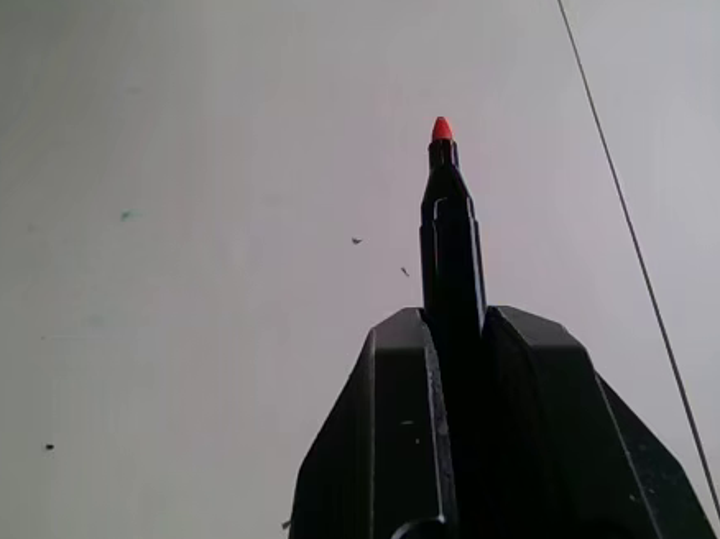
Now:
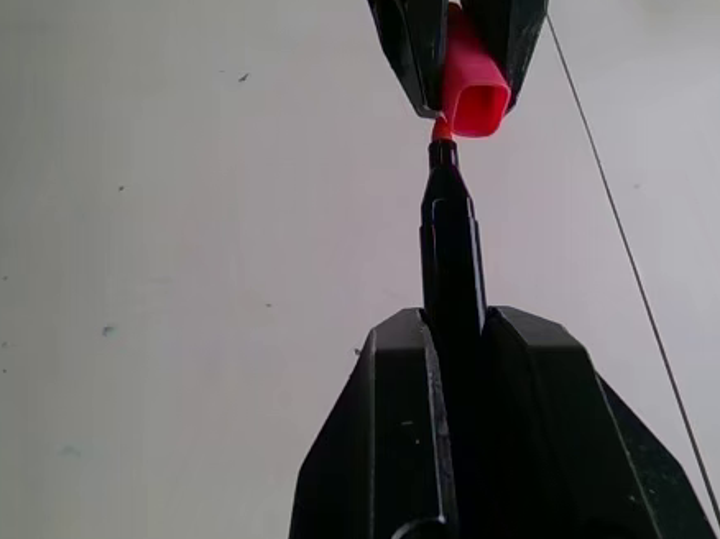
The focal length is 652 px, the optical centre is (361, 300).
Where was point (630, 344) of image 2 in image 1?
[612, 244]
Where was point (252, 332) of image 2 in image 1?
[263, 223]
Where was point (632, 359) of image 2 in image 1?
[613, 257]
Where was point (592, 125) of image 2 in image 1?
[581, 44]
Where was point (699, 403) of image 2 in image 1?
[674, 298]
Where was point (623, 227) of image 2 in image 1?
[608, 139]
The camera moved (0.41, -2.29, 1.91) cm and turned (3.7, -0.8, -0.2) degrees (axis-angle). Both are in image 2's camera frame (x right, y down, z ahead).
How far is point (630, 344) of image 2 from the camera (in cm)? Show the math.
In image 1: (612, 244)
Lens distortion: small
Without the rotation = (612, 244) rotated by (-3.7, 0.8, 0.2) degrees = (622, 287)
Parallax in y = 287 − 344 = -57 px
Pixels from centre = 287 − 300 = -13 px
Depth = (focal length × move down − pixels from centre × move ahead) / parallax = (652 × (-2.29) − (-13) × 1.91) / (-57) = (-1493.08 − (-24.83)) / (-57) = -1468.25 / (-57) = 25.8 cm
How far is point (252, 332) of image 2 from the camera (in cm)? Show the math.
In image 1: (263, 223)
Lens distortion: small
Without the rotation = (263, 223) rotated by (-3.7, 0.8, 0.2) degrees = (273, 265)
Parallax in y = 265 − 332 = -67 px
Pixels from centre = 265 − 300 = -35 px
Depth = (focal length × move down − pixels from centre × move ahead) / parallax = (652 × (-2.29) − (-35) × 1.91) / (-67) = (-1493.08 − (-66.85)) / (-67) = -1426.23 / (-67) = 21.3 cm
